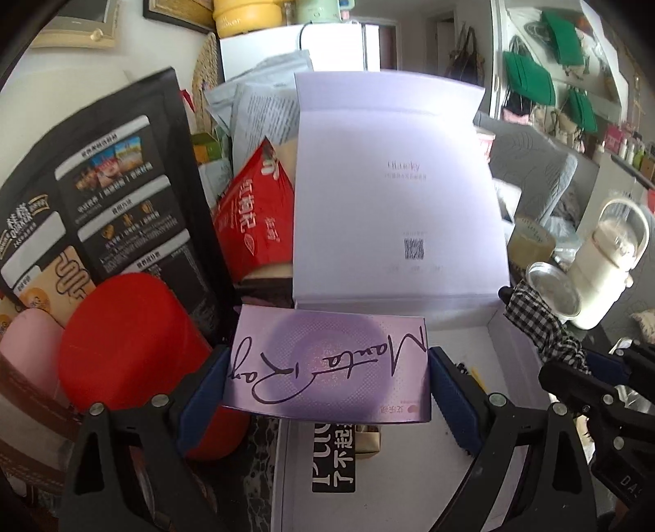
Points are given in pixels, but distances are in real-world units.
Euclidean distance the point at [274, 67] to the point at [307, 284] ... 351 mm
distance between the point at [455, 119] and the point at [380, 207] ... 172 mm
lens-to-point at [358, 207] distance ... 231 mm
